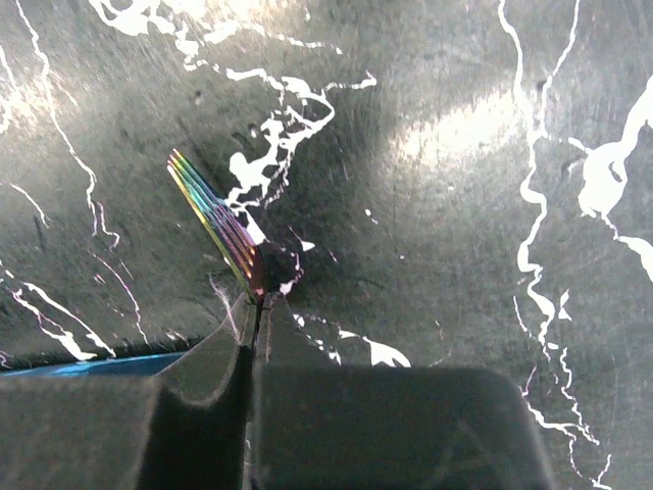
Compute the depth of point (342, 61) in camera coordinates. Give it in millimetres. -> about 115mm
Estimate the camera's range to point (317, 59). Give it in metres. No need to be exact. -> about 0.11m
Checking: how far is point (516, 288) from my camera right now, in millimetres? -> about 147mm
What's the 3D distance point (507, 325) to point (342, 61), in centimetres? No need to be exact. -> about 10cm
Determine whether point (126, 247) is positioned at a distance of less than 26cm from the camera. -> yes
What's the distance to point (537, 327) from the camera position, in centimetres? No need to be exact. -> about 15cm
